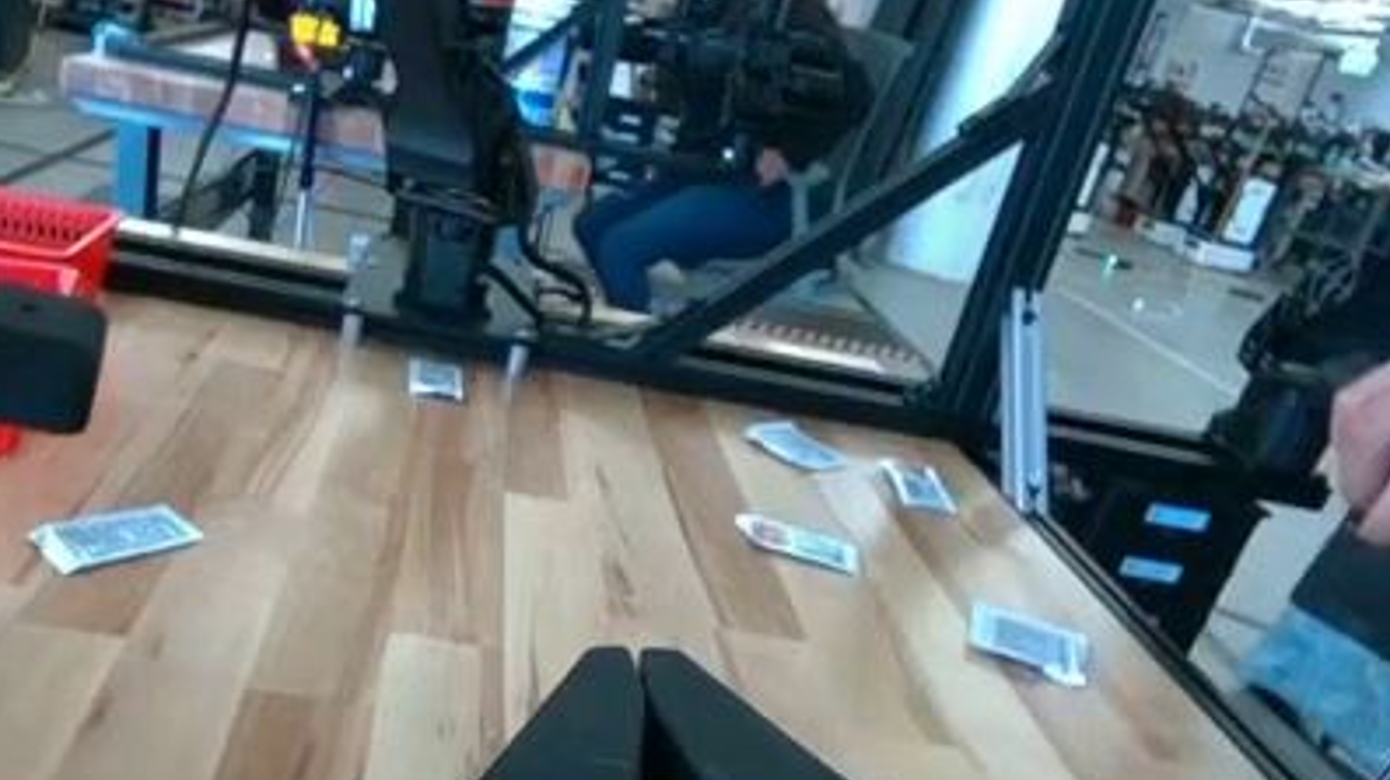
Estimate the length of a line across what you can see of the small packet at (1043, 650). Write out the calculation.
Physical size ≈ 5.6 cm
Endpoints: (972, 626), (1088, 665)
Apparent size = √((1088 − 972)² + (665 − 626)²) = 122 px
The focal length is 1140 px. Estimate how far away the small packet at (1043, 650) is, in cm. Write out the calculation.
Distance from the camera = focal length × physical size ÷ apparent size = 1140 × 5.6 ÷ 122 = 52.3 cm
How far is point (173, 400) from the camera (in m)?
0.596
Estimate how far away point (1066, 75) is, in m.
0.710
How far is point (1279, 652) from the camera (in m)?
1.799
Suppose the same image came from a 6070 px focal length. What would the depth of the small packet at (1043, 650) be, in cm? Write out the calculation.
Distance from the camera = focal length × physical size ÷ apparent size = 6070 × 5.6 ÷ 122 = 278.6 cm
